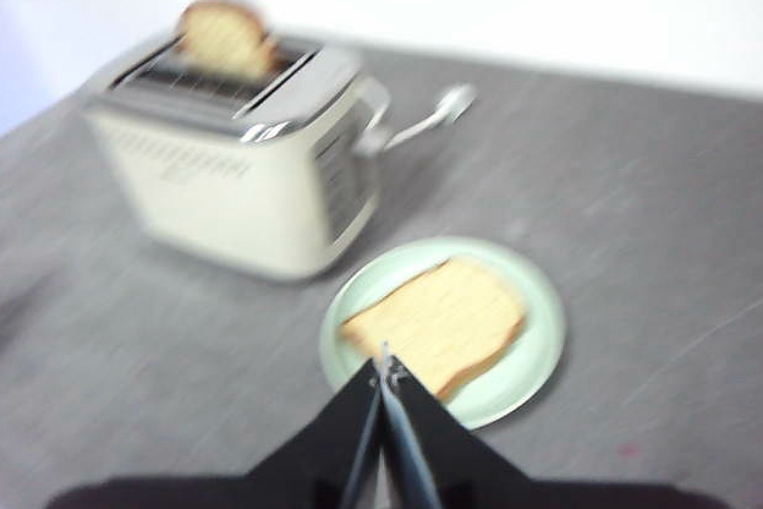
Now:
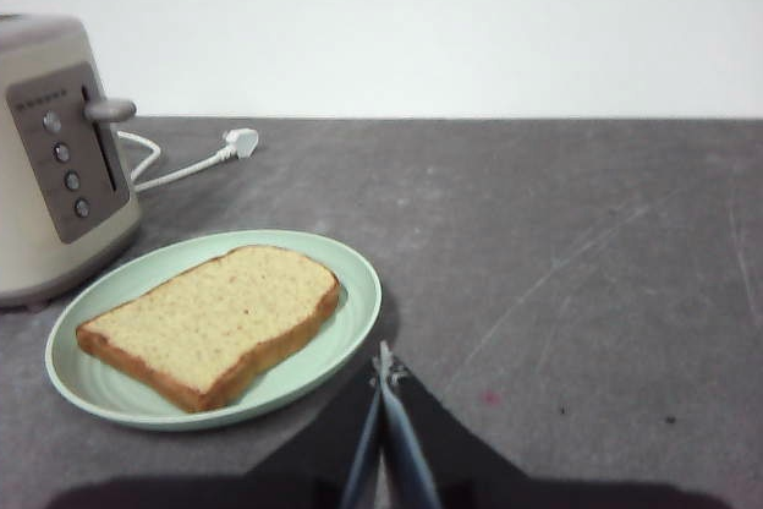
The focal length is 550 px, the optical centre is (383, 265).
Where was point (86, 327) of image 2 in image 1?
[346, 326]
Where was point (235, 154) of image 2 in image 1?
[447, 119]
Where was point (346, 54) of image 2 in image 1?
[564, 8]
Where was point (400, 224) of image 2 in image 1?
[587, 239]
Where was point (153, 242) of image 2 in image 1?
[382, 225]
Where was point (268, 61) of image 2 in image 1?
[483, 7]
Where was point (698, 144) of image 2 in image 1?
out of view
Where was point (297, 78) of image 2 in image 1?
[509, 26]
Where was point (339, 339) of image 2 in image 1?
[522, 365]
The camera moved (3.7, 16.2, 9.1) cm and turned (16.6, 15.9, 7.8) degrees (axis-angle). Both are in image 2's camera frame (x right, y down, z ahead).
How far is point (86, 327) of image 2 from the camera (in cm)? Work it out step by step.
Match in image 1: (346, 326)
Lens distortion: small
With the camera's turn undone = (346, 326) rotated by (-16.6, -15.9, -7.8) degrees = (197, 524)
Disparity in y = 524 - 327 = 197 px
Pixels from centre = 524 - 265 = 259 px
Depth = (focal length * move down - pixels from centre * move ahead) / disparity = (550 * 16.2 - 259 * 9.1) / 197 = (8910 - 2356.9) / 197 = 6553.1 / 197 = 33.3 cm
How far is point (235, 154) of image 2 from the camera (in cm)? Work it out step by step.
Match in image 1: (447, 119)
Lens distortion: small
With the camera's turn undone = (447, 119) rotated by (-16.6, -15.9, -7.8) degrees = (284, 285)
Disparity in y = 285 - 154 = 131 px
Pixels from centre = 285 - 265 = 20 px
Depth = (focal length * move down - pixels from centre * move ahead) / disparity = (550 * 16.2 - 20 * 9.1) / 131 = (8910 - 182) / 131 = 8728 / 131 = 66.6 cm
